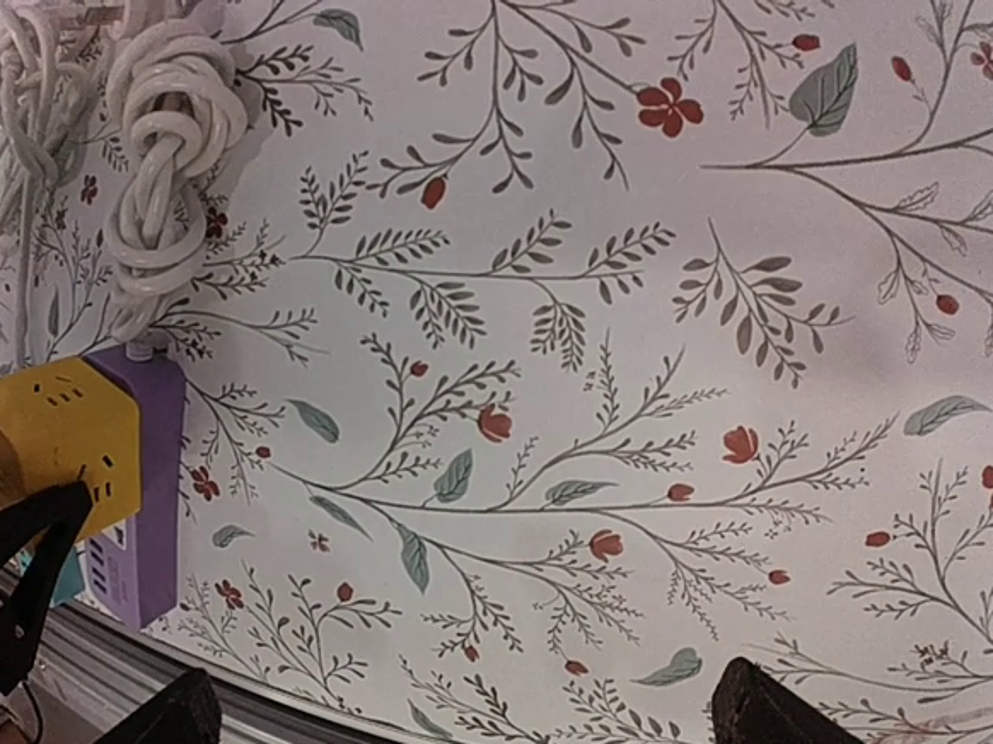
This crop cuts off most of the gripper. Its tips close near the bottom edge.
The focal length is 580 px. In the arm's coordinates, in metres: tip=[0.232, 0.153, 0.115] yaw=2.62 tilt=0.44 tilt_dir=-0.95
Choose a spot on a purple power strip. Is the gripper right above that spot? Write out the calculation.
Purple power strip: pixel (133, 555)
Going straight down, the gripper lands at: (592, 487)
Error right in the picture ≈ -0.214 m
Error up in the picture ≈ -0.057 m
Picture right, in the arm's axes = (cos(yaw), sin(yaw)) = (cos(2.62), sin(2.62)) = (-0.867, 0.498)
Picture up, in the arm's axes = (-sin(yaw), cos(yaw)) = (-0.498, -0.867)
Move = error right × picture right + error up × picture up = -0.214 × (-0.867, 0.498) + (-0.057) × (-0.498, -0.867) = (0.214, -0.057) m
New position = tip + move = (0.232, 0.153) + (0.214, -0.057) = (0.446, 0.096) m
Distance to move = √(0.214² + (-0.057)²) = 0.221 m
Lined up (within 0.02 m)? 0.221 ≥ 0.02, so no
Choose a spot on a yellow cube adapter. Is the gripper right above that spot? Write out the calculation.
Yellow cube adapter: pixel (53, 425)
Going straight down, the gripper lands at: (592, 487)
Error right in the picture ≈ -0.180 m
Error up in the picture ≈ 0.026 m
Picture right, in the arm's axes = (cos(yaw), sin(yaw)) = (cos(2.62), sin(2.62)) = (-0.867, 0.498)
Picture up, in the arm's axes = (-sin(yaw), cos(yaw)) = (-0.498, -0.867)
Move = error right × picture right + error up × picture up = -0.180 × (-0.867, 0.498) + 0.026 × (-0.498, -0.867) = (0.143, -0.112) m
New position = tip + move = (0.232, 0.153) + (0.143, -0.112) = (0.375, 0.041) m
Distance to move = √(0.143² + (-0.112)²) = 0.182 m
Lined up (within 0.02 m)? 0.182 ≥ 0.02, so no
